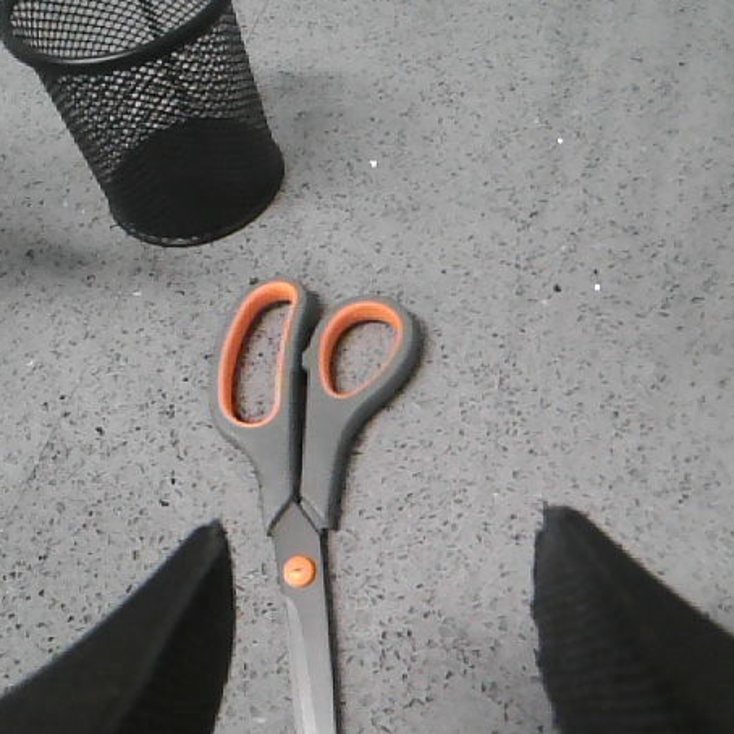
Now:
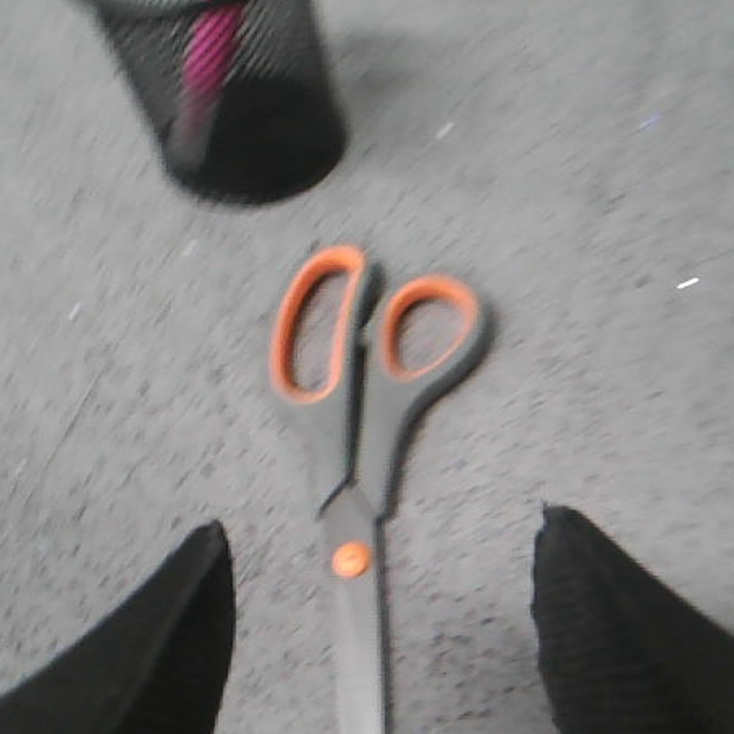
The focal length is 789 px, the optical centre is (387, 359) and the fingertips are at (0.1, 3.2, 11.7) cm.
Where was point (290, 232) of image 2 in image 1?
[232, 269]
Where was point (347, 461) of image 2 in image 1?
[293, 479]
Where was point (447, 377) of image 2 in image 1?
[381, 393]
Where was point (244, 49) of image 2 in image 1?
[182, 96]
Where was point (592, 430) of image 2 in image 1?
[515, 430]
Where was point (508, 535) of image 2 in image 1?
[443, 534]
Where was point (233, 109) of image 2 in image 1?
[175, 154]
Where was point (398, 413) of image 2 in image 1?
[338, 430]
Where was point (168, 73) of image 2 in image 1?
[114, 125]
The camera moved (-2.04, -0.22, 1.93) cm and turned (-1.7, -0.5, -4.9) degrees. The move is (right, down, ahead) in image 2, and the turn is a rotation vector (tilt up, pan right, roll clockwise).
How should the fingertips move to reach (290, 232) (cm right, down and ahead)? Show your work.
Match in image 1: (232, 269)
Lens distortion: small
With the camera's turn undone = (232, 269) rotated by (1.7, 0.5, 4.9) degrees = (248, 233)
Disparity in x = 248 − 290 = -42 px
Pixels from centre = 248 − 387 = -139 px
Depth = (focal length × move right − pixels from centre × move ahead) ÷ disparity = (789 × (-2.04) − (-139) × 1.93) ÷ (-42) = (-1609.56 − (-268.27)) ÷ (-42) = -1341.29 ÷ (-42) = 31.9 cm
Right of the camera = (x − centre x) × depth ÷ focal length = (290 − 387) × 31.9 ÷ 789 = -3.9 cm
Down from the camera = (y − centre y) × depth ÷ focal length = (232 − 359) × 31.9 ÷ 789 = -5.1 cm
Offset = (right, down, depth) − fingertips = (-3.9, -5.1, 31.9) − (0.1, 3.2, 11.7) = (-4.0, -8.3, 20.2) cm
Between the fingers? no
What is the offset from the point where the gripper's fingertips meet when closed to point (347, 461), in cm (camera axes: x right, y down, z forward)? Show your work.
Match in image 1: (293, 479)
Lens distortion: small
With the camera's turn undone = (293, 479) rotated by (1.7, 0.5, 4.9) degrees = (291, 447)
Disparity in x = 291 − 347 = -56 px
Pixels from centre = 291 − 387 = -96 px
Depth = (focal length × move right − pixels from centre × move ahead) ÷ disparity = (789 × (-2.04) − (-96) × 1.93) ÷ (-56) = (-1609.56 − (-185.28)) ÷ (-56) = -1424.28 ÷ (-56) = 25.4 cm
Right of the camera = (x − centre x) × depth ÷ focal length = (347 − 387) × 25.4 ÷ 789 = -1.3 cm
Down from the camera = (y − centre y) × depth ÷ focal length = (461 − 359) × 25.4 ÷ 789 = 3.3 cm
Offset = (right, down, depth) − fingertips = (-1.3, 3.3, 25.4) − (0.1, 3.2, 11.7) = (-1.4, 0.1, 13.7) cm
Between the fingers? no
